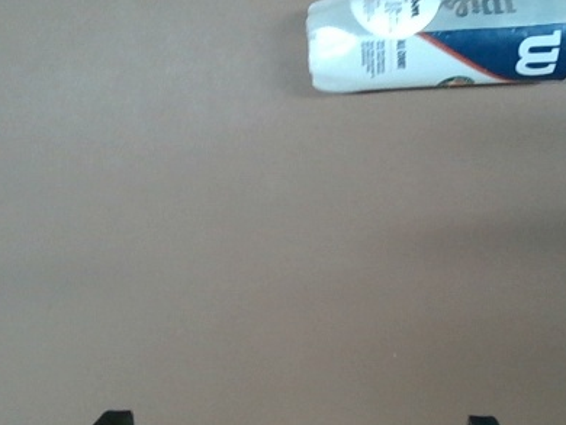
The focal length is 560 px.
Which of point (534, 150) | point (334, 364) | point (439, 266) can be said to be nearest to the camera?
point (534, 150)

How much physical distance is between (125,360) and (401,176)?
0.342 metres

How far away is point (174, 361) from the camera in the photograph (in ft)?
1.939

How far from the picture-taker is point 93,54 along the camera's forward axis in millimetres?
537

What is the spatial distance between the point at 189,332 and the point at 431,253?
25.8 centimetres

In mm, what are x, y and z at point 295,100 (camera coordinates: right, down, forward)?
(12, -101, 520)

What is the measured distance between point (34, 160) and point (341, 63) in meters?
0.318

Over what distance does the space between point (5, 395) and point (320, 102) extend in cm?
46.1

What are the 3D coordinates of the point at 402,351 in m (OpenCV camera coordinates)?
(0.121, 0.141, 0.553)

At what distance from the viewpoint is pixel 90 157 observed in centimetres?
55.8

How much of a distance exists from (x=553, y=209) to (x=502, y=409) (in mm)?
213

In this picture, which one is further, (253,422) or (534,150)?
(253,422)

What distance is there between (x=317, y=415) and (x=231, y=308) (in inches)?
5.75

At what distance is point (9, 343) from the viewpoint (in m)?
0.613

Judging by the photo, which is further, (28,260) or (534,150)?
(28,260)

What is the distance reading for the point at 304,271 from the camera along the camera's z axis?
551 mm

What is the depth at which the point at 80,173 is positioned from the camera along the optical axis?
22.16 inches

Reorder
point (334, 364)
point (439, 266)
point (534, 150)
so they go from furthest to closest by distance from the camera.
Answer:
point (334, 364) → point (439, 266) → point (534, 150)

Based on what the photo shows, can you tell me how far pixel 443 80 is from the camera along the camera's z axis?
0.445 meters

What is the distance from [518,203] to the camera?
508 millimetres

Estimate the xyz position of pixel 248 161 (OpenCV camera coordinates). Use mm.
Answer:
(-31, -47, 537)

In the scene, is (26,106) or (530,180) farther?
(26,106)

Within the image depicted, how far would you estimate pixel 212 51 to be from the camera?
521mm
